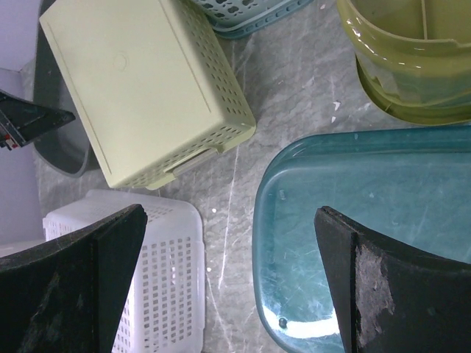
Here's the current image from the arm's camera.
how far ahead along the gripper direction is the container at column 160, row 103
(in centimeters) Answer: Approximately 20.3 centimeters.
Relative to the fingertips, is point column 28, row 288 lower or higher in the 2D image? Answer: Lower.
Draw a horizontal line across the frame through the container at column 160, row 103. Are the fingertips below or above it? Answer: Below.
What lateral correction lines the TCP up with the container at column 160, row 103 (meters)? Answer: Left by 0.094 meters.
